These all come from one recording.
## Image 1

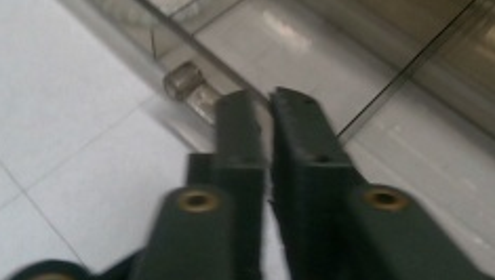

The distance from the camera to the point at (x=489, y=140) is 17.1 cm.
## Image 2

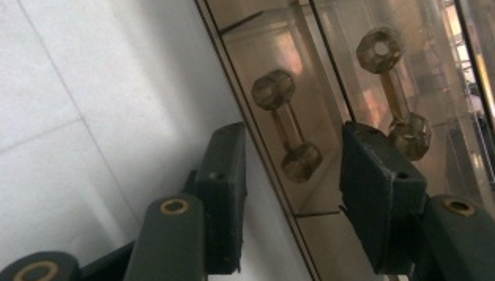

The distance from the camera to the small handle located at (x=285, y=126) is 11.2 cm.
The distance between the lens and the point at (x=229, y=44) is 11.3 cm.
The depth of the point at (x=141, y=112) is 8.9 cm.
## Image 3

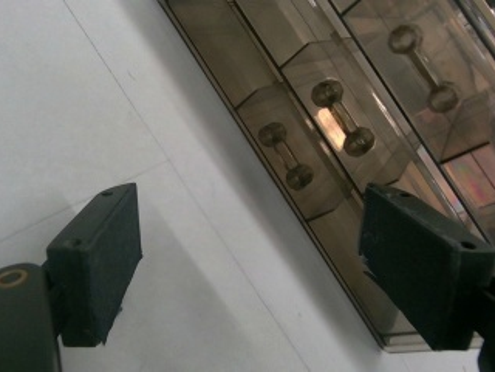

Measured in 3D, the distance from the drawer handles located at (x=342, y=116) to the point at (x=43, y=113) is 11.8 cm.
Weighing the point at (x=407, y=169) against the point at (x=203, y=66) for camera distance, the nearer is the point at (x=407, y=169).
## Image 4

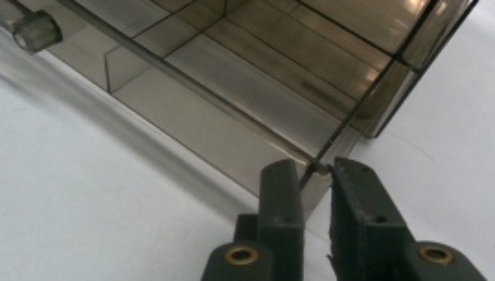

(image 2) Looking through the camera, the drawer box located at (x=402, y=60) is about 8.9 cm away.
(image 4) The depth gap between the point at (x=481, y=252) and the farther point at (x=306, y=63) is 3.5 cm.
